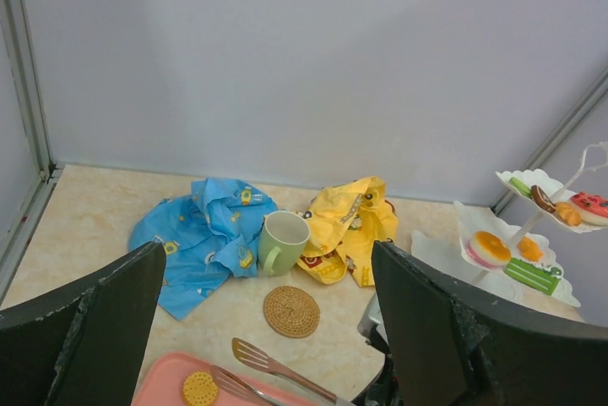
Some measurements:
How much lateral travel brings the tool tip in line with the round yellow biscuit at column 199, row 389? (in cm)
9.0cm left.
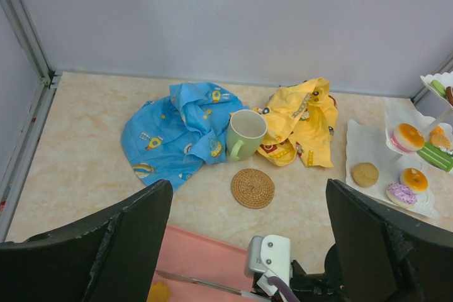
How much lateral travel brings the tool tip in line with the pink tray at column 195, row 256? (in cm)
9.4cm left.
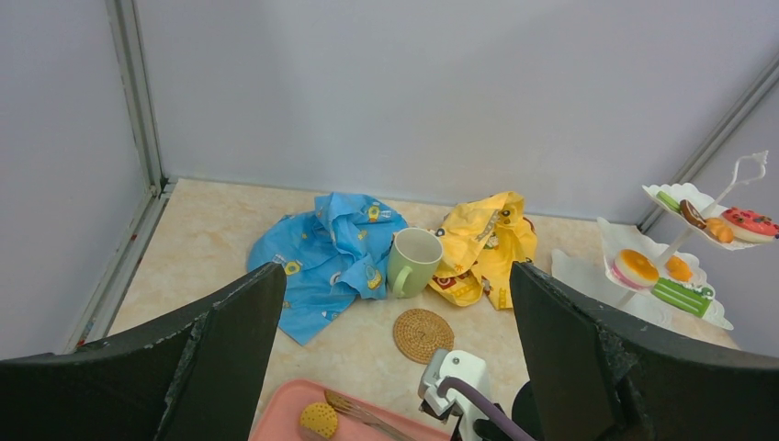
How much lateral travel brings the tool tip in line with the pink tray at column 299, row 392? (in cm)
12.6cm left.
